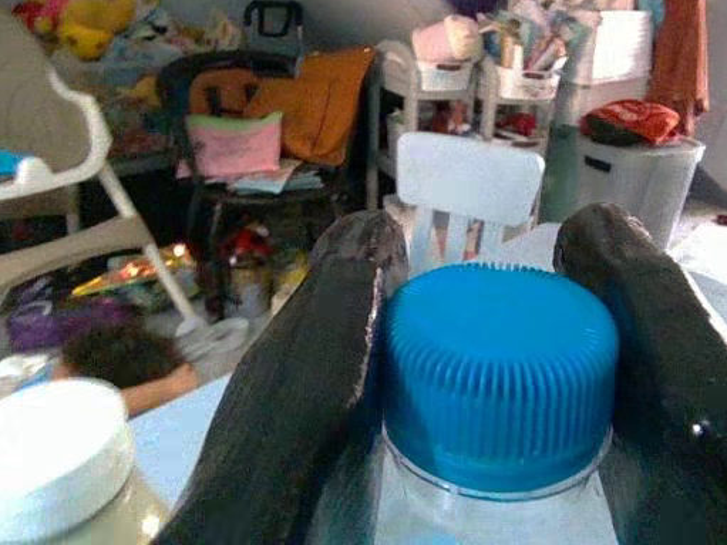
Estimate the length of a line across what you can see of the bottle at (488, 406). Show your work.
Physical size ≈ 2.6 cm
Edges: (384, 403), (610, 411)
Size in pixels = √((610 − 384)² + (411 − 403)²) = 226 px
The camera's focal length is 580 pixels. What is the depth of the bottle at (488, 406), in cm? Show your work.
Distance = focal length × physical size / size in pixels = 580 × 2.6 / 226 = 6.7 cm
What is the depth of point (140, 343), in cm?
87.7
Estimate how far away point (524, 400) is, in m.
0.061
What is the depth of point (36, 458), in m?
0.140
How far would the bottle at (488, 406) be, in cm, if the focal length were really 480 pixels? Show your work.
Distance = focal length × physical size / size in pixels = 480 × 2.6 / 226 = 5.5 cm
